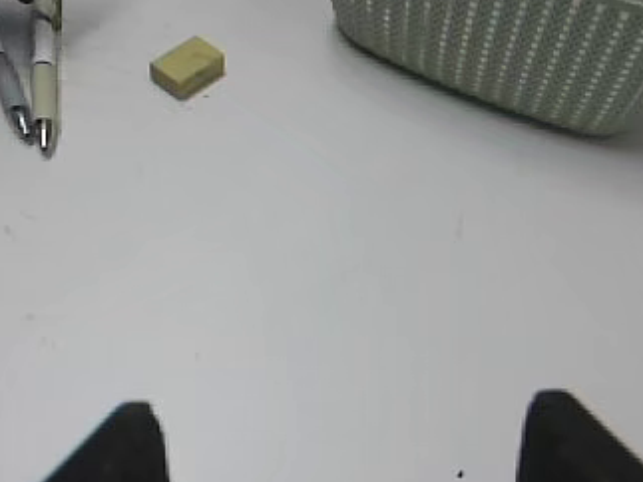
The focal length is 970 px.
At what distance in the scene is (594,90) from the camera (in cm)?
46.4

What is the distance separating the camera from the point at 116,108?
0.478 meters

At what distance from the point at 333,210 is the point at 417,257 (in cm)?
4.5

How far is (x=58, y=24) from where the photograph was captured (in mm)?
509

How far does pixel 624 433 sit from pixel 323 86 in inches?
8.99

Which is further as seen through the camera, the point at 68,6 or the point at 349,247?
the point at 68,6

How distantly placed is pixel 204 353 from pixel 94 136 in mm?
132

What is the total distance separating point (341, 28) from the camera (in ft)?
1.704

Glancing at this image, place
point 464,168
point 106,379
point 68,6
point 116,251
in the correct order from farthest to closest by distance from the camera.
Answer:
point 68,6 > point 464,168 > point 116,251 > point 106,379

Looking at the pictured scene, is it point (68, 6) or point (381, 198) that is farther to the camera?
point (68, 6)

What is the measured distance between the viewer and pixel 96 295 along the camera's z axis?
16.03 inches

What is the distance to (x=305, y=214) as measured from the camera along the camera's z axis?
1.461 ft

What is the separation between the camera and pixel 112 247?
1.391ft

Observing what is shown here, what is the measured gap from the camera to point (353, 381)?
1.279 ft

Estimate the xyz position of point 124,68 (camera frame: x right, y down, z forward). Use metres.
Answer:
(-0.098, -0.086, 0.497)

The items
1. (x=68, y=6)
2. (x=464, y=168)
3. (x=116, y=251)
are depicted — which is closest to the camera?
(x=116, y=251)

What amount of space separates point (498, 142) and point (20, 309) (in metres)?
0.240

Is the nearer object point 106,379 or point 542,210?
point 106,379

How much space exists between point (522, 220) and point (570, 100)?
6.7 cm

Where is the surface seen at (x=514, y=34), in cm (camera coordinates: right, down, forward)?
(9.0, -9.6, 45.5)

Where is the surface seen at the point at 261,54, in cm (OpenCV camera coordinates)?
(-3.1, -9.7, 51.3)

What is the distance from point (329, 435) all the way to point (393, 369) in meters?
0.040

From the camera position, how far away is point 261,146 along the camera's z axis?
0.471 meters
